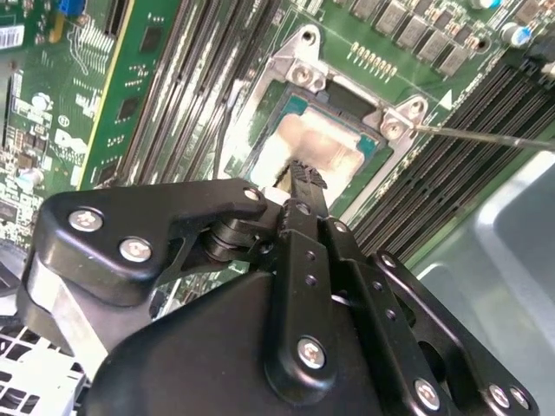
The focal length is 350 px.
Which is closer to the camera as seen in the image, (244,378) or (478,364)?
(244,378)

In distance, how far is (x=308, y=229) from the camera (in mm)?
113

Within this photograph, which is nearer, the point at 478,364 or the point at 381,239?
the point at 478,364

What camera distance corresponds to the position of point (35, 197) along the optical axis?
0.188 m

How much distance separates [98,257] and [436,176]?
151mm

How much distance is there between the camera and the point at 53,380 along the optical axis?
0.737 ft

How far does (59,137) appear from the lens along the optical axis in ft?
0.549

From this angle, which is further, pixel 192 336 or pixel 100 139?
pixel 100 139

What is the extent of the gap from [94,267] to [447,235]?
6.93 inches

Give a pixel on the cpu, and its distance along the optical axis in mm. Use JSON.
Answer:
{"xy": [334, 143], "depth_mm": 154}

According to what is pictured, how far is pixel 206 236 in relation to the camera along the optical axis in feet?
0.354

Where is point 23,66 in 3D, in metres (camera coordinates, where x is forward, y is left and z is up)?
(0.149, 0.110, 0.061)

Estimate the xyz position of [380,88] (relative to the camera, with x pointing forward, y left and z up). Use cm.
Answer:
(14.7, -4.5, 5.0)

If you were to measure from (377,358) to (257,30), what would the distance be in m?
0.123

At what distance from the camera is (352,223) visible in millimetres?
185

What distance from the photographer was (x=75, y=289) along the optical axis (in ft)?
0.213

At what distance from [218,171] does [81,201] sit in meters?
0.101

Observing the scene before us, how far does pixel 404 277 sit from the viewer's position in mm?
112
